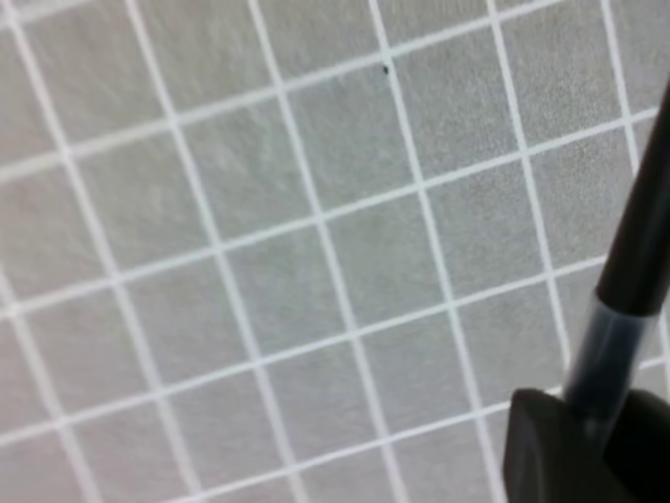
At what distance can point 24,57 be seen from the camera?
0.698 feet

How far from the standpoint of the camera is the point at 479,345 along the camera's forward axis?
250 millimetres

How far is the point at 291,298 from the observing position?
0.240 metres

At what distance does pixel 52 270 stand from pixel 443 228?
143 mm

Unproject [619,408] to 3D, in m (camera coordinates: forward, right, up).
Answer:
(0.095, 0.043, -0.020)

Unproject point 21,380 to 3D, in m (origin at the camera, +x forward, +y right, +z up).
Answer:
(0.241, -0.114, -0.041)

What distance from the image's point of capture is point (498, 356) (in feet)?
0.827

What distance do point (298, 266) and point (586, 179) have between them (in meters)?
0.111

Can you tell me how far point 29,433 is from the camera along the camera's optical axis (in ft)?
0.809

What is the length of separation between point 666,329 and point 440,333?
0.091m

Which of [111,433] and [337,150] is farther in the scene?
[111,433]

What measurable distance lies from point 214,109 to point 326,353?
0.100m

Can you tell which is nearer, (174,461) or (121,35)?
(121,35)

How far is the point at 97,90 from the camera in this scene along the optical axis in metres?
0.217

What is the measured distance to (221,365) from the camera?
24.5cm

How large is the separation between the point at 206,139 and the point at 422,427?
140 millimetres

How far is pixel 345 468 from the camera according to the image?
26.0cm

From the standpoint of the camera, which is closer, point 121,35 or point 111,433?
point 121,35

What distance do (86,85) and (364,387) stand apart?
0.149 meters

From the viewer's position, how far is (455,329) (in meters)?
0.248

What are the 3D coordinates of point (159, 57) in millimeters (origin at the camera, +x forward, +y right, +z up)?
(215, -55, 72)
